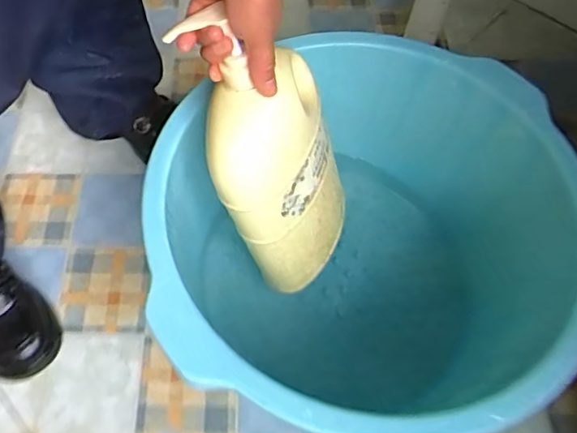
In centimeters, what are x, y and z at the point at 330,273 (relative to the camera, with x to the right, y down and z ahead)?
(4.6, 6.4, 62.7)

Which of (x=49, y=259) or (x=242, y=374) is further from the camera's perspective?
(x=49, y=259)

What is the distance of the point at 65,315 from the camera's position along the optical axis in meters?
0.609

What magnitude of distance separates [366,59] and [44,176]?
0.439 m

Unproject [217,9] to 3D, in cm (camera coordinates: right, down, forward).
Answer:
(-5.0, -14.8, 36.8)

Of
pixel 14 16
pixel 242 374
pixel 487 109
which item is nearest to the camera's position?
pixel 242 374

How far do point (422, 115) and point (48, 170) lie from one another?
1.584ft

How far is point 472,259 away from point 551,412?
6.80 inches

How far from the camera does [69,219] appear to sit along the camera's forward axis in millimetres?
658

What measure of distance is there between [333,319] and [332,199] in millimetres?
135

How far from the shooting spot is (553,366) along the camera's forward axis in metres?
0.404

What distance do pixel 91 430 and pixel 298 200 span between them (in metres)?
0.326

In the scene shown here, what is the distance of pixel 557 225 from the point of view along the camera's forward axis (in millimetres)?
475

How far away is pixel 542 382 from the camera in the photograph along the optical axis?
398mm

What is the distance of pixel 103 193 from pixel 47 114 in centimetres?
15.7

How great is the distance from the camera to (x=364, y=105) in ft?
1.949

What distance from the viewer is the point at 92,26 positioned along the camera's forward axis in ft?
1.744

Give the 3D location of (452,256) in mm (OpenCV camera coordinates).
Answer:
(173, 41, 605)

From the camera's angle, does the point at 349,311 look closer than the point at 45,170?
Yes

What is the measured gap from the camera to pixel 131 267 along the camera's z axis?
632 mm

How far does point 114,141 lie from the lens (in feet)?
2.350

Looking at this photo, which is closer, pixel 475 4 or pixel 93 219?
pixel 93 219

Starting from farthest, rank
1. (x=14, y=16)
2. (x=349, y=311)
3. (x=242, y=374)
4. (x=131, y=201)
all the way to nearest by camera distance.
(x=131, y=201), (x=349, y=311), (x=14, y=16), (x=242, y=374)
